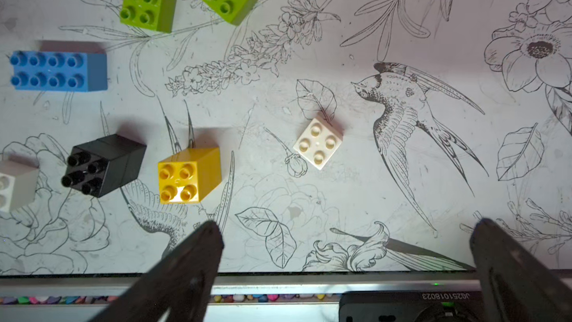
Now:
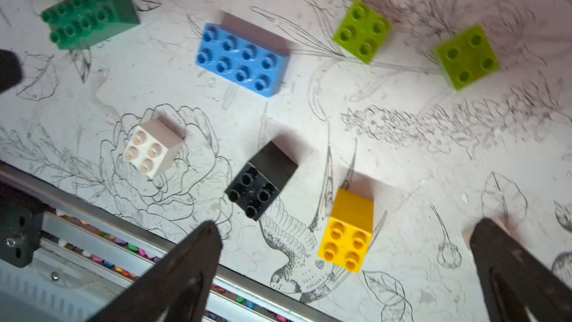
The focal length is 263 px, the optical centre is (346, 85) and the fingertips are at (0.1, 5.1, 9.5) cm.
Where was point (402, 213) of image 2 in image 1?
[245, 146]
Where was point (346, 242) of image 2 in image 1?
[176, 178]
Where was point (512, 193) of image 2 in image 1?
[319, 90]
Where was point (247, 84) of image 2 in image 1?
[62, 86]
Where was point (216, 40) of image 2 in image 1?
[26, 60]
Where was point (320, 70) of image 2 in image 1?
[134, 56]
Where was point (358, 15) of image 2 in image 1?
out of view
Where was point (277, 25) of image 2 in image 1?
[86, 33]
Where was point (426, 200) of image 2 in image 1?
[259, 126]
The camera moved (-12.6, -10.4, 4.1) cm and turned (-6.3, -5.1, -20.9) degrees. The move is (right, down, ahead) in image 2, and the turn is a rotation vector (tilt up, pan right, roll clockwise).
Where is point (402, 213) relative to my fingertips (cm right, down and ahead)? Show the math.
In image 1: (245, 146)
Lens distortion: small
With the camera's turn undone = (245, 146) rotated by (6.3, 5.1, 20.9) degrees = (262, 81)
Parallax in x = 262 - 402 = -140 px
Pixels from centre = 262 - 346 = -84 px
Depth = (focal length * move right - pixels from centre * move ahead) / parallax = (263 * (-12.6) - (-84) * 4.1) / (-140) = (-3313.8 - (-344.4)) / (-140) = -2969.4 / (-140) = 21.2 cm
Right of the camera: about 4.5 cm
Down from the camera: about 9.6 cm
Offset = (right, down, depth) - fingertips = (4.5, 9.6, 21.2) - (0.1, 5.1, 9.5) = (4.4, 4.5, 11.7) cm
Between the fingers? no
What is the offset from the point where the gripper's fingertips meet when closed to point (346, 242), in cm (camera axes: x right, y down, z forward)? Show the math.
In image 1: (176, 178)
Lens distortion: small
With the camera's turn undone = (176, 178) rotated by (6.3, 5.1, 20.9) degrees = (195, 86)
Parallax in y = 86 - 242 = -156 px
Pixels from centre = 86 - 85 = 1 px
Depth = (focal length * move down - pixels from centre * move ahead) / parallax = (263 * (-10.4) - 1 * 4.1) / (-156) = (-2735.2 - 4.1) / (-156) = -2739.3 / (-156) = 17.6 cm
Right of the camera: about 0.0 cm
Down from the camera: about 9.8 cm
Offset = (right, down, depth) - fingertips = (0.0, 9.8, 17.6) - (0.1, 5.1, 9.5) = (-0.1, 4.7, 8.1) cm
Between the fingers? no
